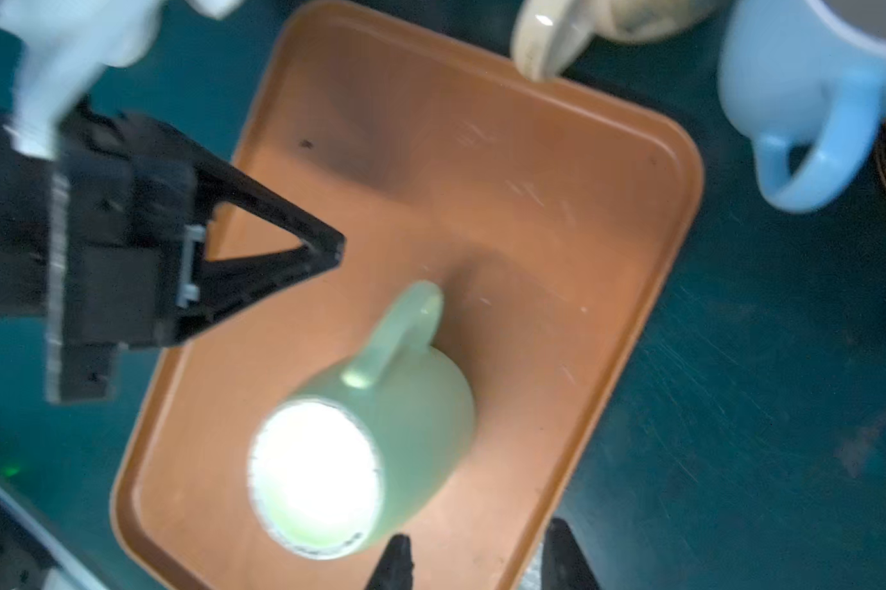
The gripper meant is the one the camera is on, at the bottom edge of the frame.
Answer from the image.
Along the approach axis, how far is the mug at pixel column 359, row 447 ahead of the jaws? Around 0.065 metres forward.
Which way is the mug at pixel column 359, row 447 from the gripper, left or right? Looks like left.
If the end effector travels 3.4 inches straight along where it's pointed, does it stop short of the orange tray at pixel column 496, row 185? Yes.
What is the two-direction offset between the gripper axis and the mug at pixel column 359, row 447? To line the gripper up with the mug at pixel column 359, row 447 in its own frame, it should move 0.037 metres to the left and 0.029 metres down.
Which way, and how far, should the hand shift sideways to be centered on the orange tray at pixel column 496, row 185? Roughly 0.024 metres to the right for the orange tray at pixel column 496, row 185.
